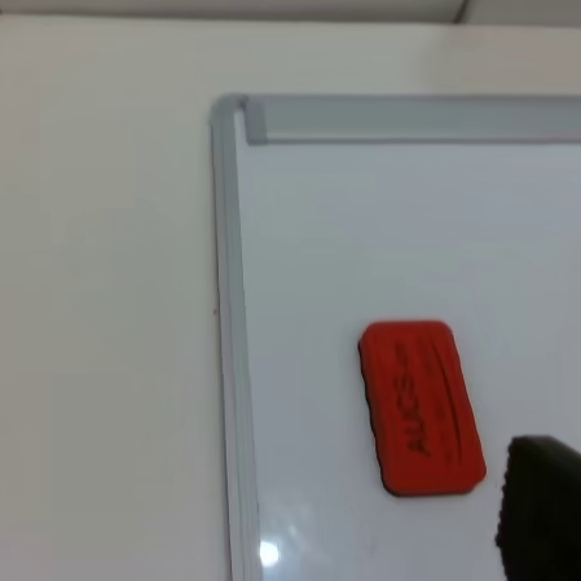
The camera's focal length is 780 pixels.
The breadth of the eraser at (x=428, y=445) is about 6.4 cm.
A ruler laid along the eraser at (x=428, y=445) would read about 11.3 cm.
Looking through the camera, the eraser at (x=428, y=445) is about 47.8 cm away.
